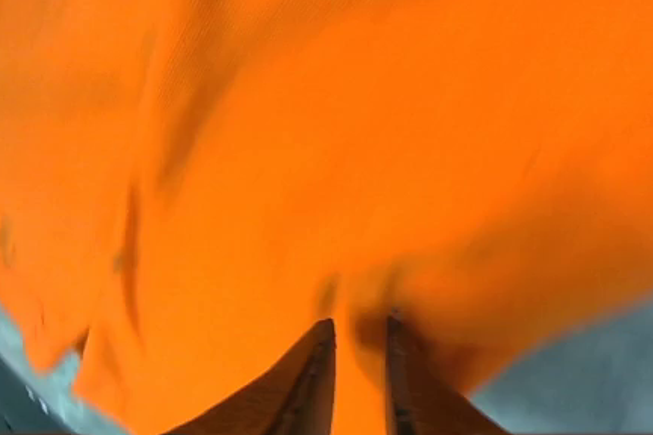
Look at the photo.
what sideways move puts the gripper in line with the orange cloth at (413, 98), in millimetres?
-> 12 millimetres to the right
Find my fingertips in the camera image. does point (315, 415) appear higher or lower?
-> lower
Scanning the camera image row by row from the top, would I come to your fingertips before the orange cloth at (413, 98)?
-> no
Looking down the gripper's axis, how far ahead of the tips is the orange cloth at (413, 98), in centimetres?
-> 1.9 centimetres
